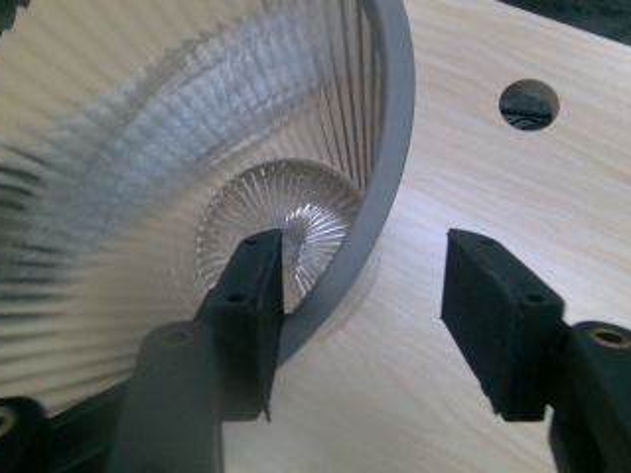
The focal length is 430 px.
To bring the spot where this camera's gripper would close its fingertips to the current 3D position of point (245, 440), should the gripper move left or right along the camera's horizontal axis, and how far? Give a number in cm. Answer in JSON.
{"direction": "left", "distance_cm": 6.9}

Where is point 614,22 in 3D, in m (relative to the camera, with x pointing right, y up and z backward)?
(0.749, 0.537, -1.044)

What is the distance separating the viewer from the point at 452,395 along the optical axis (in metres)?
0.331

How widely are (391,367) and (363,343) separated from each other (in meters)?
0.029

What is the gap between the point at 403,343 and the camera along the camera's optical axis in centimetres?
34.5

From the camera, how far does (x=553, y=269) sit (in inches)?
13.21

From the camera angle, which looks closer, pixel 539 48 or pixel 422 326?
pixel 422 326

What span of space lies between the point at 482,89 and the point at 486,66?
0.024 metres

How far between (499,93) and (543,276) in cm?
16.4

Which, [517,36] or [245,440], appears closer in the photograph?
[245,440]

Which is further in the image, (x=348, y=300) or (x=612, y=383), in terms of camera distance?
(x=348, y=300)

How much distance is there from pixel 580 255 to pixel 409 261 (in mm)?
135

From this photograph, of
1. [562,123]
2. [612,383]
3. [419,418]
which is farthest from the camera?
[562,123]

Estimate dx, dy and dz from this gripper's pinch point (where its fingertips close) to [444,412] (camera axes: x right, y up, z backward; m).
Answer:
(0.089, -0.131, -0.217)

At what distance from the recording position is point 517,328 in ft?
0.226

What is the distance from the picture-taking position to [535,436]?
0.314m

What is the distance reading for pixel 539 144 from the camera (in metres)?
0.358

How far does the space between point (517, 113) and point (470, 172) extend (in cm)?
7.0

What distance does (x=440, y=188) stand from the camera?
1.200 ft

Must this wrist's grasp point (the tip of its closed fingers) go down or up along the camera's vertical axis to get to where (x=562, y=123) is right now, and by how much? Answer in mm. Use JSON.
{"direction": "up", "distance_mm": 103}

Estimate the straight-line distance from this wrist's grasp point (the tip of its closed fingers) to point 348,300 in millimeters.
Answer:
253

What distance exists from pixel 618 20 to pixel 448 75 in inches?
39.27

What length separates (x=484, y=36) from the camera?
15.22 inches

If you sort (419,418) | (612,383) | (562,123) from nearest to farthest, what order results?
1. (612,383)
2. (419,418)
3. (562,123)

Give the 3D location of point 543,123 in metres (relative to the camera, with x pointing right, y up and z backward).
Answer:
(0.197, 0.098, -0.364)

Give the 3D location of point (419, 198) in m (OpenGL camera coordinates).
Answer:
(0.090, 0.033, -0.367)

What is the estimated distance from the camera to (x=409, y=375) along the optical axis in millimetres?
339
